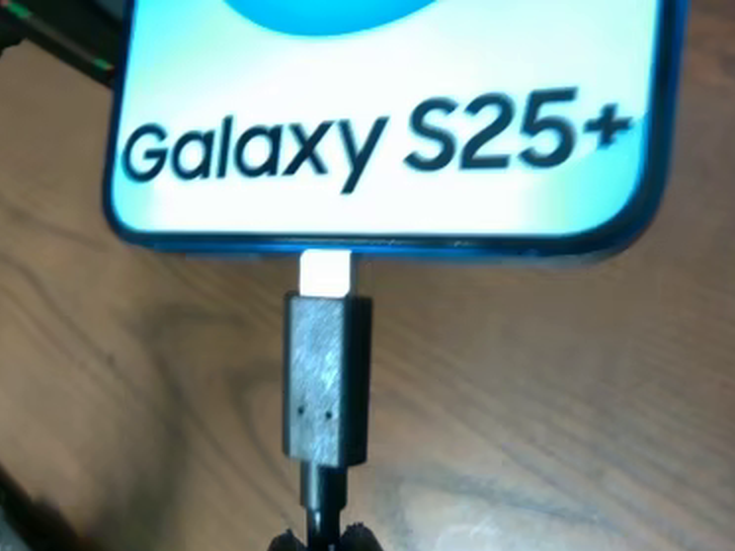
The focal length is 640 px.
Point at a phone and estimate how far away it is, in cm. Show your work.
Pixel: (380, 127)
Opposite edges: (111, 129), (670, 129)
Size in pixels = 670 - 111 = 559 px
Actual size: about 7.1 cm
Distance = focal length * actual size / size in pixels = 640 * 7.1 / 559 = 8.1 cm
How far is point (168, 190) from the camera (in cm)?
8.6
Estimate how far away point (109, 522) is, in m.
0.426
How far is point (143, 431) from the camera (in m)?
0.418
